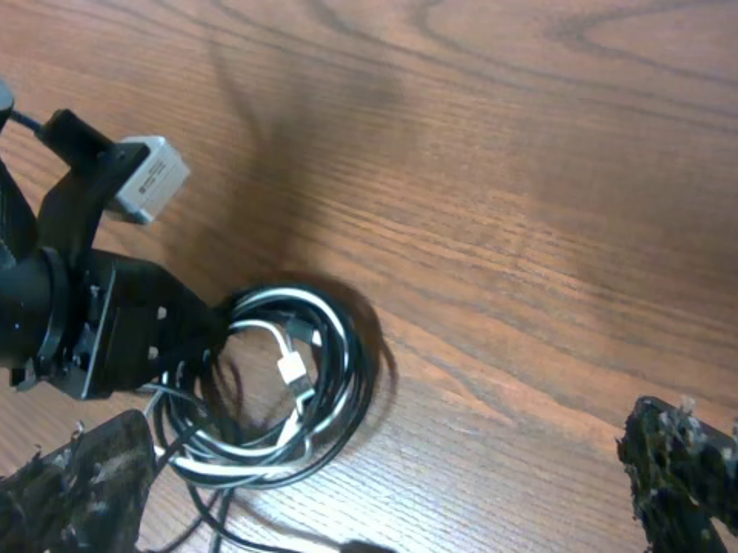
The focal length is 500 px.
Verify: the point at (86, 223) has smaller depth from the camera than the point at (322, 364). Reply YES or NO.
=> YES
From where this photo was taken, how far away is the point at (651, 335) in millimeters?
=> Around 258mm
Say the depth of the point at (108, 117). Answer in millimeters.
=> Around 428mm
Find out if the point at (601, 135) is farther than 150mm from the camera
Reply YES or NO.
=> YES
So which is further, the point at (697, 211) or the point at (605, 28)?
=> The point at (605, 28)
